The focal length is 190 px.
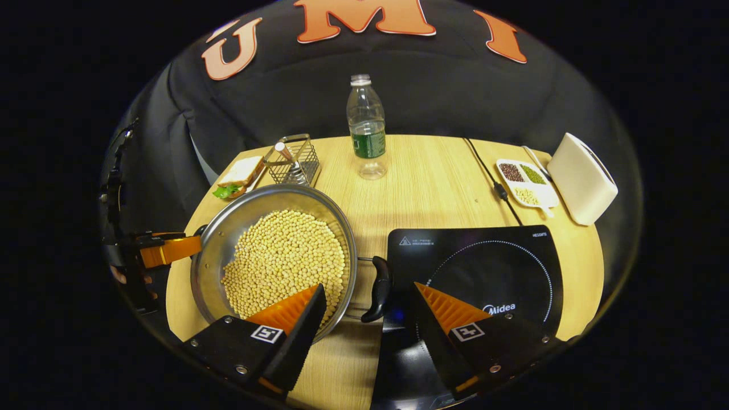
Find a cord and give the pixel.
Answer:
(490, 176)

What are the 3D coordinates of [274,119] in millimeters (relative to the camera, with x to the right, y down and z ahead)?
(-334, -371, 531)

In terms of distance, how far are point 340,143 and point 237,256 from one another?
401 millimetres

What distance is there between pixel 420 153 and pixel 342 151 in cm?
19.4

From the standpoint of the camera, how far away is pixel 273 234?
0.858ft

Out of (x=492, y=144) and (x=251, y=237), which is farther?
(x=492, y=144)

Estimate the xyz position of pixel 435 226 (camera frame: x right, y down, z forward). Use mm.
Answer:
(110, 30, 269)

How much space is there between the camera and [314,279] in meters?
0.21

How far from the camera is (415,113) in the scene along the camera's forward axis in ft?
1.58

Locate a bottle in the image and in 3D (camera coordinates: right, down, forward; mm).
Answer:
(367,128), at (3, -143, 259)

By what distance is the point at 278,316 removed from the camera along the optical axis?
8.7 cm

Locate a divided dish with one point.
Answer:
(527, 182)

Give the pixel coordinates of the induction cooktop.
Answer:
(484, 273)

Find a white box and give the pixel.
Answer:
[580,176]

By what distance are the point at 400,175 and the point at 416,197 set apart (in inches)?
2.82

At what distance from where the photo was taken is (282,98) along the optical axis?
44.6cm

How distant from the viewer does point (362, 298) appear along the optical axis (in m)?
0.21

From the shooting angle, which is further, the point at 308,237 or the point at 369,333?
the point at 308,237

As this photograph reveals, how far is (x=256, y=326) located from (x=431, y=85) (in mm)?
613

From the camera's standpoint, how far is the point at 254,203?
0.26 m

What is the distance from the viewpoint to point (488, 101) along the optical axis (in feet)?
1.20

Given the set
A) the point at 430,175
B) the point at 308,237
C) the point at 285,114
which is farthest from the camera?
the point at 285,114
